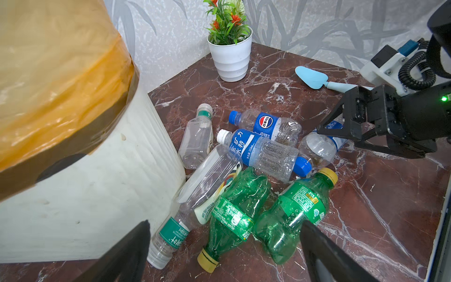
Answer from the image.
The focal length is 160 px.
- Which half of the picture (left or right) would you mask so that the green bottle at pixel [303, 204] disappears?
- right
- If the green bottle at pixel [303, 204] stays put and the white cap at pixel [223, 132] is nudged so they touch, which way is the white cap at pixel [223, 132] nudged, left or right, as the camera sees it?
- right
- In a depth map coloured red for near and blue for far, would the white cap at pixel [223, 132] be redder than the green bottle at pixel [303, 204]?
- no
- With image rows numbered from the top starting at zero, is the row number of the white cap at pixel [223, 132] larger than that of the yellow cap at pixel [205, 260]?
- no
